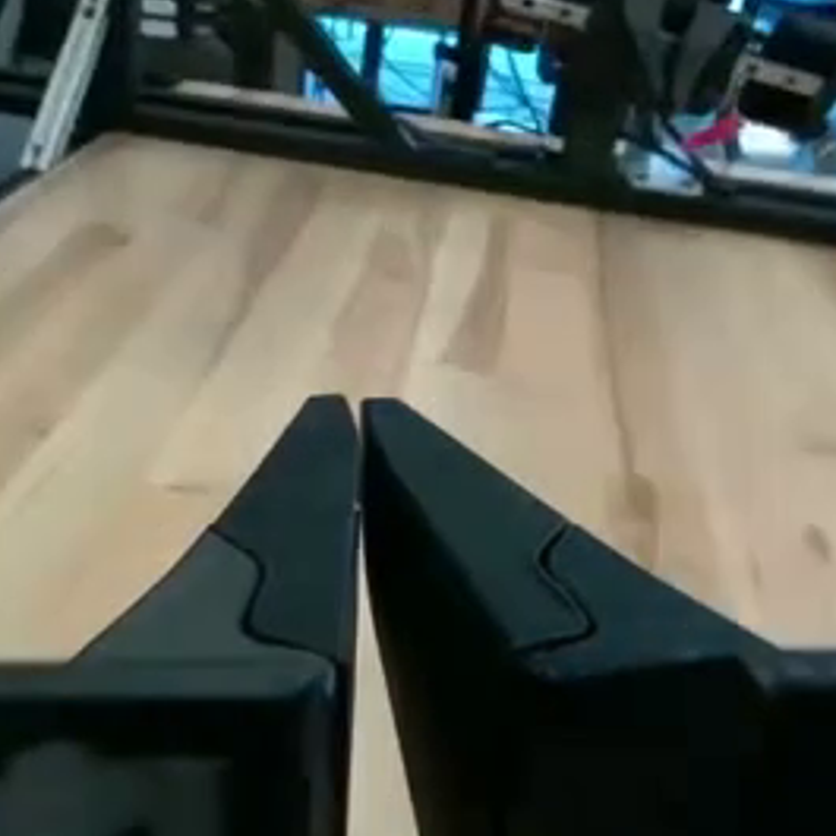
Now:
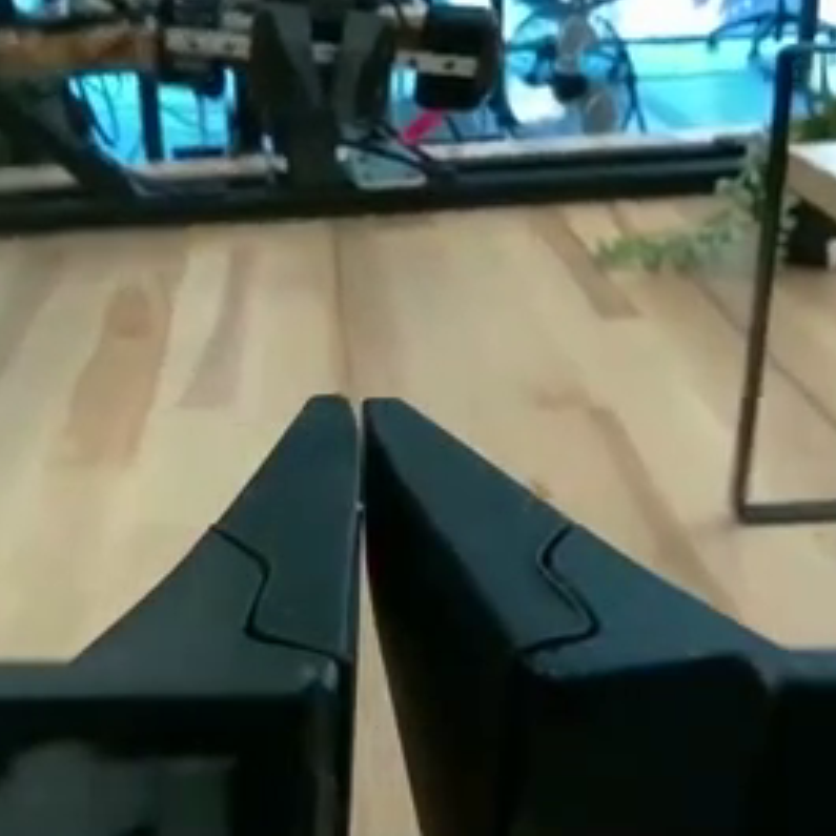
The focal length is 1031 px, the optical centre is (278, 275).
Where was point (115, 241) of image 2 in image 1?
[372, 184]
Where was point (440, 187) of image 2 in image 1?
[716, 203]
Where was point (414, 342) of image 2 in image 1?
[682, 354]
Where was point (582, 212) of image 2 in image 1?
out of view
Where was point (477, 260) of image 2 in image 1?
[749, 286]
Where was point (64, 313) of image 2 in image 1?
[324, 243]
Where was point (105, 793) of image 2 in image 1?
on the gripper
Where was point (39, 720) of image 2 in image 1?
on the gripper
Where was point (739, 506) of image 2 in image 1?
out of view
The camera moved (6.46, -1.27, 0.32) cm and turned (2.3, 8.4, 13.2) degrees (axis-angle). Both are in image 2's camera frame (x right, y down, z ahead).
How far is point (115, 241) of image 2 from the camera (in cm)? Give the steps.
In image 1: (372, 184)
Lens distortion: small
Corrected for the turn = (372, 184) rotated by (-2.3, -8.4, -13.2) degrees = (203, 224)
Shift in x = 203 - 115 = 88 px
Pixels from centre = 203 - 278 = -75 px
Depth = (focal length * move right - pixels from centre * move ahead) / shift = (1031 * 6.46 - (-75) * 0.32) / 88 = (6660.26 - (-24)) / 88 = 6684.26 / 88 = 76.0 cm
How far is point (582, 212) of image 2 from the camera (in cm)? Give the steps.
In image 1: out of view, so can't triangulate
Depth by eye ≈ 73.8 cm
